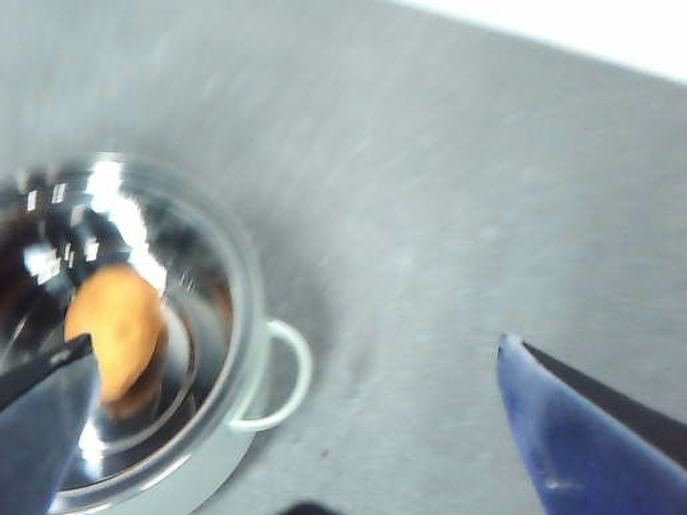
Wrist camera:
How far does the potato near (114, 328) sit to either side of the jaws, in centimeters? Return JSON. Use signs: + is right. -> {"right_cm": -12.3}
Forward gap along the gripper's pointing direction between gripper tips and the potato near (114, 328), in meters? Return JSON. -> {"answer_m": 0.238}
